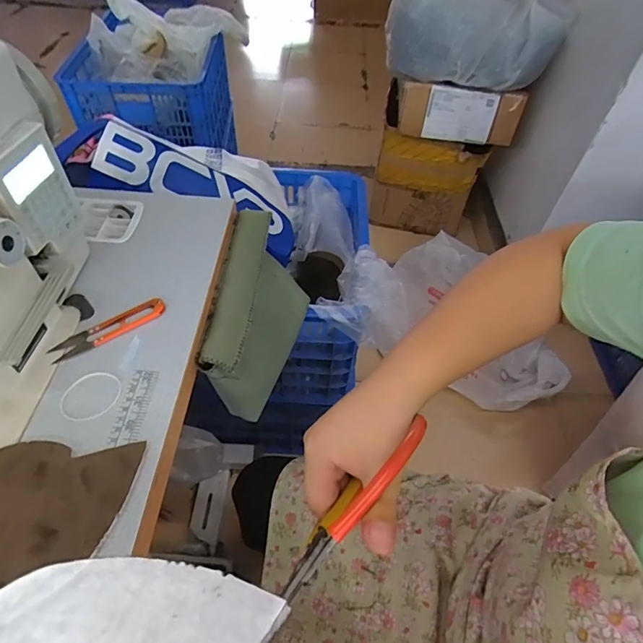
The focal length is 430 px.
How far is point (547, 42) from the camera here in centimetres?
125.7

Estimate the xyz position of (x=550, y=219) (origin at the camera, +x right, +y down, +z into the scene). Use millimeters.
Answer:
(684, -303, 1267)

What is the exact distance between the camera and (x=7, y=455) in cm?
35.7

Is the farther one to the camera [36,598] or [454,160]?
[454,160]

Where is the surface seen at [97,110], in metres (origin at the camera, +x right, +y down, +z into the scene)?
(-0.640, -0.603, 1.217)

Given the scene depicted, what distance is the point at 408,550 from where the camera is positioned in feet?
1.591

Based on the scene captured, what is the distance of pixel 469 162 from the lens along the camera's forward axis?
1.513m

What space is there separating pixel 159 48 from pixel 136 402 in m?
1.344

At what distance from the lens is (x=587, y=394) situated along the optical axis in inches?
52.79

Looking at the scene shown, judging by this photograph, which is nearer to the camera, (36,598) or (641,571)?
(36,598)

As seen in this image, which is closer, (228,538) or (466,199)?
(228,538)

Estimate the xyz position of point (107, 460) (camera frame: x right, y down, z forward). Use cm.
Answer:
(-18.1, 11.7, 35.9)

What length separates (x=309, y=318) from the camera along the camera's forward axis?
68.5 cm

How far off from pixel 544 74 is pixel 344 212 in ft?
3.120

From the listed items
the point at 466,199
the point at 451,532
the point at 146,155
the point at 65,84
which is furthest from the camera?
the point at 466,199

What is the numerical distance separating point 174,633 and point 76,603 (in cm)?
4.9

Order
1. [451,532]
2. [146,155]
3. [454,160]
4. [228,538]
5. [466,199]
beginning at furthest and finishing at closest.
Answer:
1. [466,199]
2. [454,160]
3. [228,538]
4. [146,155]
5. [451,532]

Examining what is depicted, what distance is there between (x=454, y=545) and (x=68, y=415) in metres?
0.430

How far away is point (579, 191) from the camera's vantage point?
1197 millimetres

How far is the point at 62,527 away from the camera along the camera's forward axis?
0.324 meters

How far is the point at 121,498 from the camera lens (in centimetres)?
34.3

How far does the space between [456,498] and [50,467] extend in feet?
1.416

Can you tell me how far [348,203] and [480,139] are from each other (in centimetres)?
76.5
